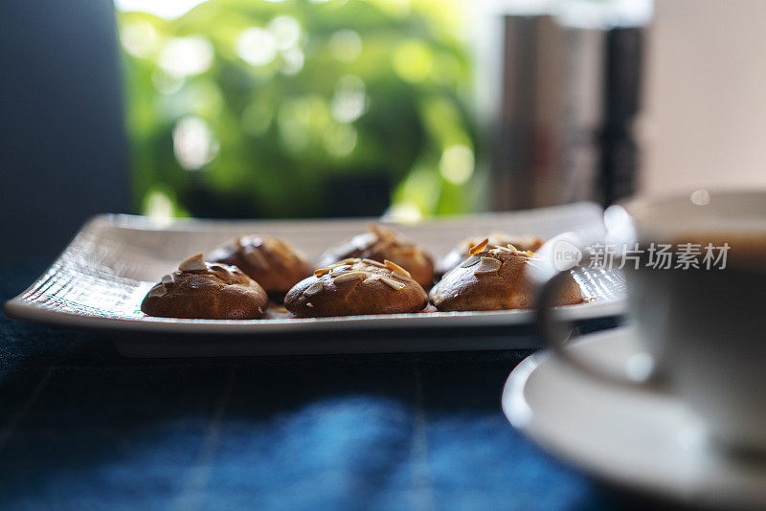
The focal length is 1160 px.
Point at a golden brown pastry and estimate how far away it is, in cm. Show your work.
Location: (495, 282)
Edges: (434, 286), (575, 282)
Size in pixels = √((575 − 434)² + (286 − 282)²) = 141 px
Real size ≈ 5.3 cm
Distance = focal length × real size / size in pixels = 1160 × 5.3 / 141 = 43.6 cm
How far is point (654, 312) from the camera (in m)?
0.299
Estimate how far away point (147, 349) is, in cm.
39.5
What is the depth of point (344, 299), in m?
0.427
